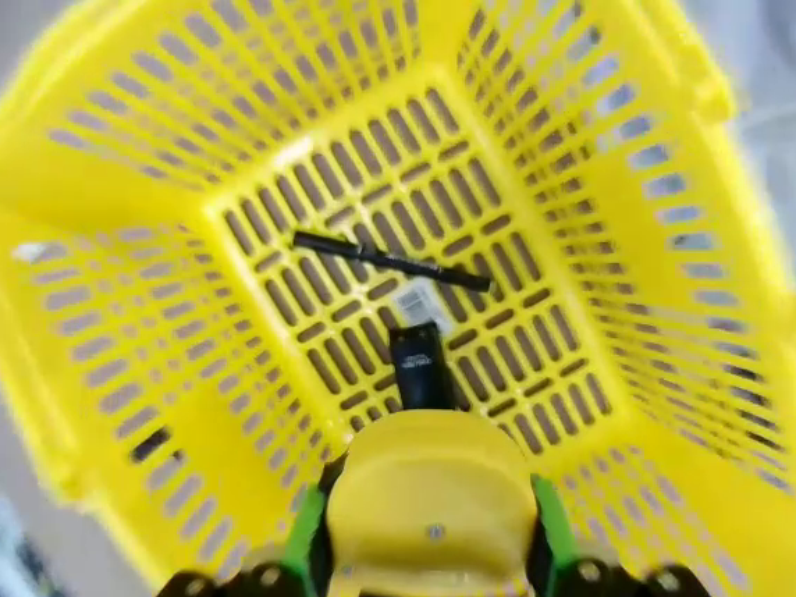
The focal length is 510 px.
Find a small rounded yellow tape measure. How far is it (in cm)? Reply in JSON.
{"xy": [430, 505], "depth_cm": 11.8}
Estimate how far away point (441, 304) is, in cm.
31.7
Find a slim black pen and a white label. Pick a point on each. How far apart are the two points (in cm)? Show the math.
Slim black pen: at (388, 263), depth ≈ 30.6 cm
White label: at (419, 302), depth ≈ 31.6 cm
Offset across the image ≈ 3.0 cm
Depth offset = 31.6 − 30.6 = 1.0 cm
Straight-line distance = √(offset across the image² + depth offset²) = √(3.0² + 1.0²) = 3.2 cm
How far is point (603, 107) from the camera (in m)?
0.172
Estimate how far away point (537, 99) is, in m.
0.214
